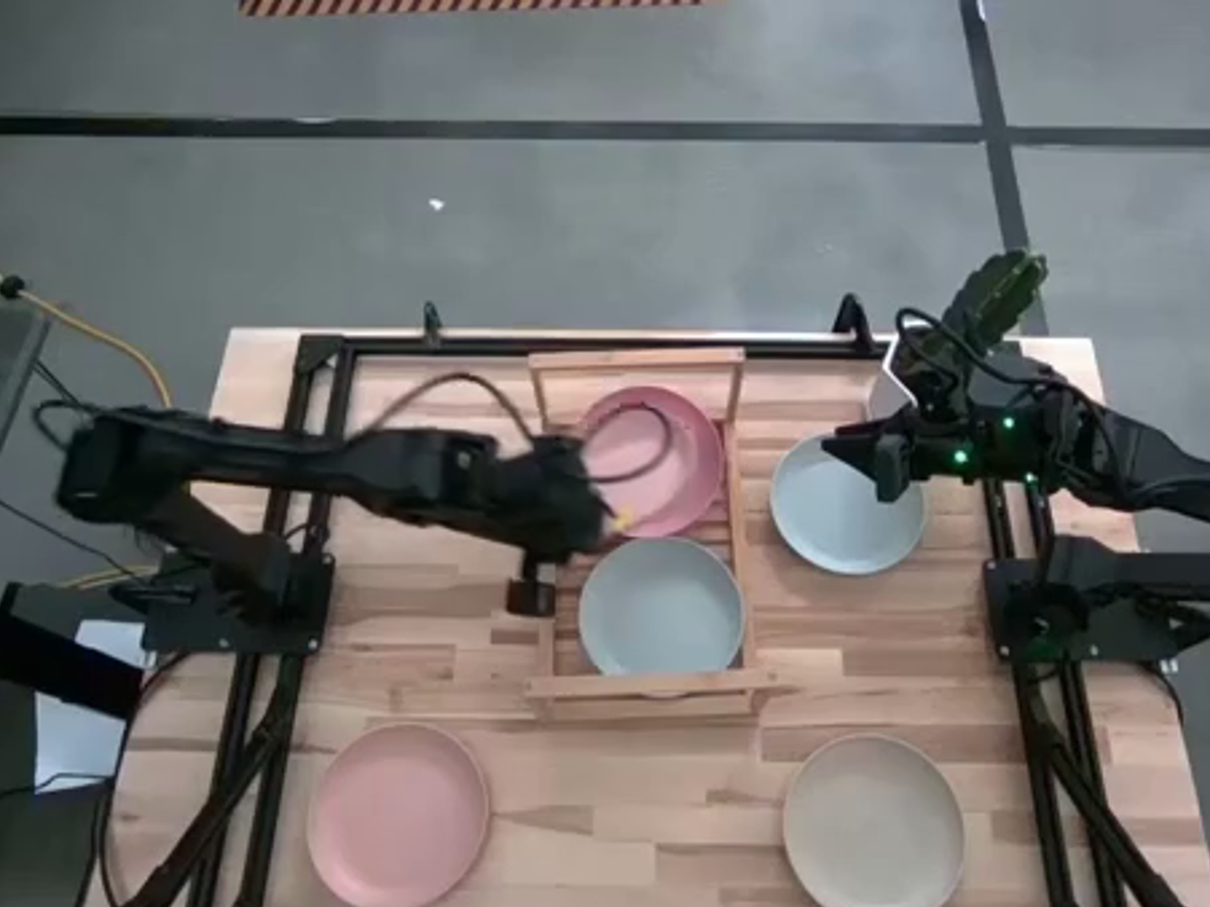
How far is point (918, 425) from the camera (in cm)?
78.7
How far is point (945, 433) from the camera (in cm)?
78.4
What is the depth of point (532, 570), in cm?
83.7
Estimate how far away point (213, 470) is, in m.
0.663
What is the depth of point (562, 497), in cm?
71.6
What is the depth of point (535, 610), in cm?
81.6
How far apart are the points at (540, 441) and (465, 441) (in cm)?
13.6
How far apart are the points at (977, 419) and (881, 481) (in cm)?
11.4
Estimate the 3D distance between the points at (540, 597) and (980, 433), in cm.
43.3
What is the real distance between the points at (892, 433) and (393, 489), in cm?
43.3
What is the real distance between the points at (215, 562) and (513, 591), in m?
0.300
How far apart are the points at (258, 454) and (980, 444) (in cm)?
61.2
